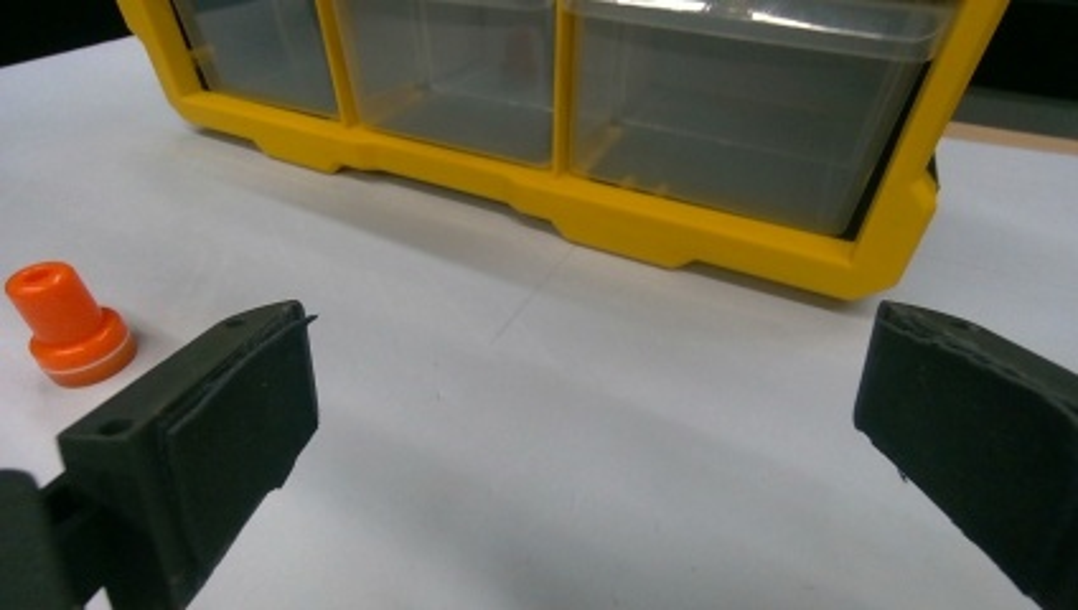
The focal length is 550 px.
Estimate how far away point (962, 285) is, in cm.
22.7
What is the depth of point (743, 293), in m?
0.222
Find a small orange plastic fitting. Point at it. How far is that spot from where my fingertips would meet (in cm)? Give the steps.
Where the fingertips would meet: at (581, 337), depth ≈ 11.2 cm
Small orange plastic fitting: at (85, 349), depth ≈ 17.7 cm
Forward = object depth - fingertip depth = 17.7 - 11.2 = 6.5 cm
Right of the fingertips ≈ -15.5 cm
Down from the fingertips ≈ 0.8 cm
Distance = sqrt(forward^2 + right^2 + down^2) = sqrt(6.5^2 + (-15.5)^2 + 0.8^2) = 16.8 cm
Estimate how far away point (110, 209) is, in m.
0.272
